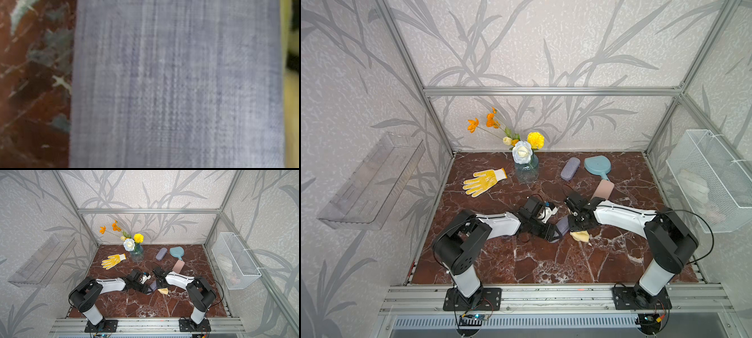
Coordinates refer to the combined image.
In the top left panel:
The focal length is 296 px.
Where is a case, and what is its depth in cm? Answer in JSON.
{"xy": [174, 125], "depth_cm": 7.1}
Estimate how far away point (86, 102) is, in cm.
7.6
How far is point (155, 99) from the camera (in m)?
0.072
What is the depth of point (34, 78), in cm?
9.4
